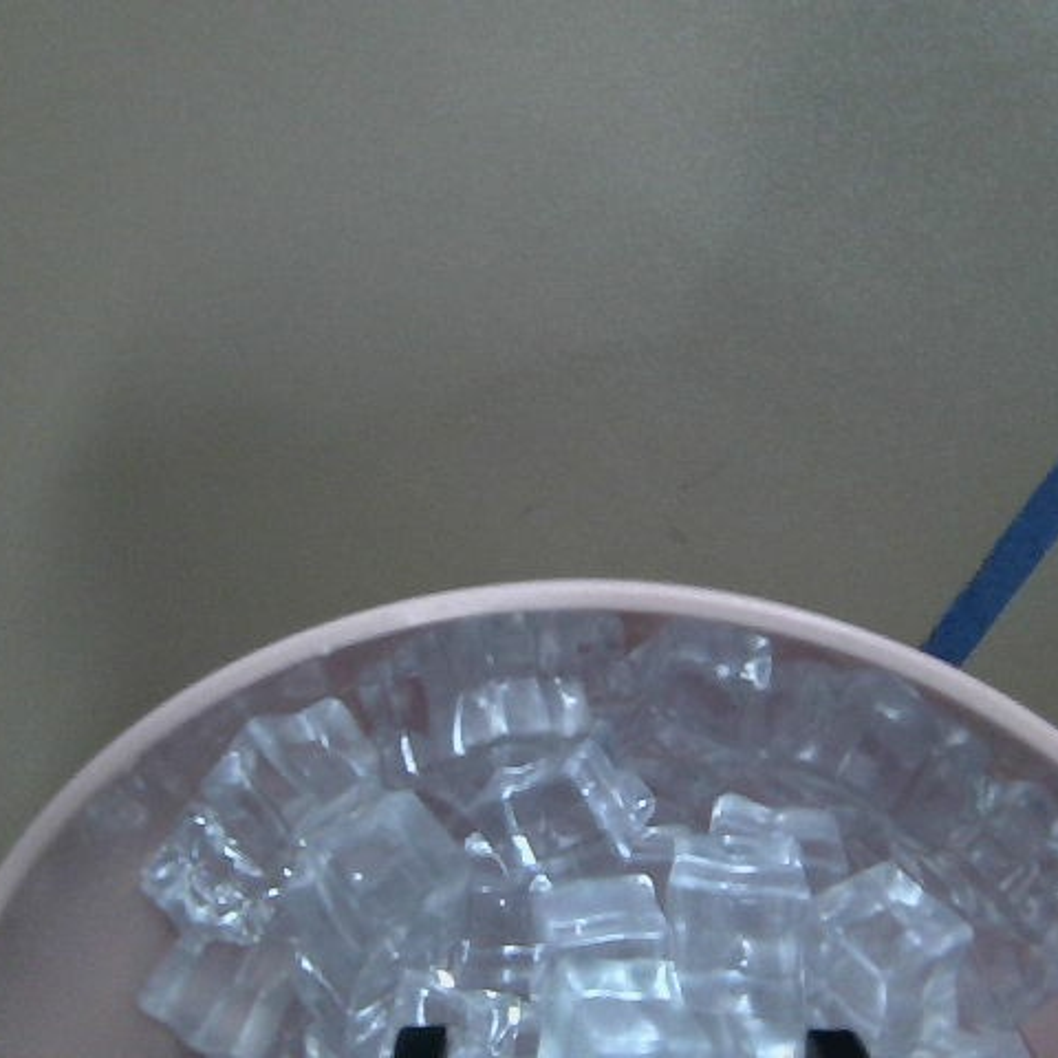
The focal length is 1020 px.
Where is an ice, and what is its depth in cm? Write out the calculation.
Position in the image: (884, 935)
Opposite edges: (821, 924), (927, 987)
Apparent span = sqrt((927 - 821)^2 + (987 - 924)^2) = 123 px
True span ≈ 2.0 cm
Depth = focal length * true span / apparent span = 1020 * 2.0 / 123 = 16.6 cm
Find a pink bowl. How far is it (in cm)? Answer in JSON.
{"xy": [62, 937], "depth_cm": 16.7}
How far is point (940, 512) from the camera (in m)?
0.220
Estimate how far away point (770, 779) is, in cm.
17.5
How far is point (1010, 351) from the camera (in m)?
0.214
